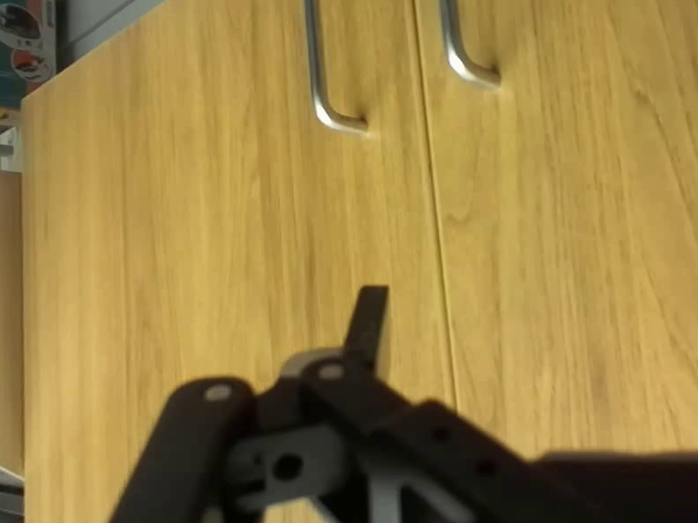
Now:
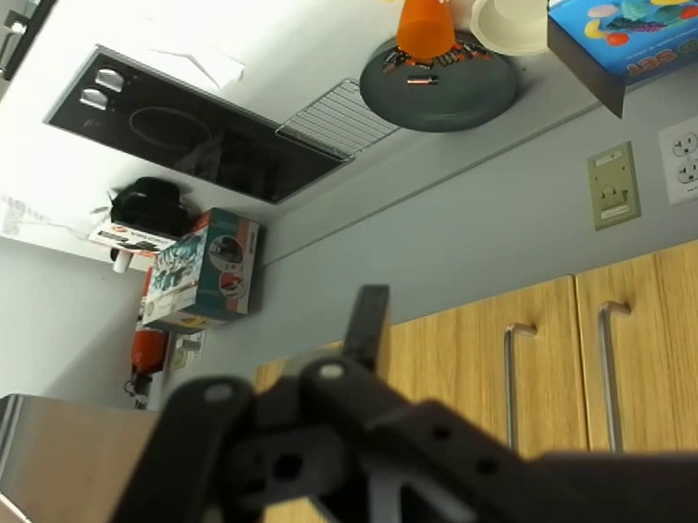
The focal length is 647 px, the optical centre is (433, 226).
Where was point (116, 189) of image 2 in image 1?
out of view
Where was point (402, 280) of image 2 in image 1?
hidden
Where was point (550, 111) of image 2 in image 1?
out of view
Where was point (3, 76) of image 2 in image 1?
out of view
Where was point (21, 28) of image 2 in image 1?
out of view
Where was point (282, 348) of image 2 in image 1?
hidden
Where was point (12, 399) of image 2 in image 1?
out of view
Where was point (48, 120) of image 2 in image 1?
out of view
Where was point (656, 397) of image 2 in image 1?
out of view
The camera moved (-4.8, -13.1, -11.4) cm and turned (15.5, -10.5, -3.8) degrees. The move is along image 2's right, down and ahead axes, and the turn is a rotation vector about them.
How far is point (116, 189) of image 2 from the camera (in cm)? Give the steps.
Match in image 1: out of view, so can't triangulate
Depth by eye ~ 148.8 cm
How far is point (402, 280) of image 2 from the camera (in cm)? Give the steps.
Match in image 1: hidden, so can't triangulate
Depth by eye ~ 121.1 cm
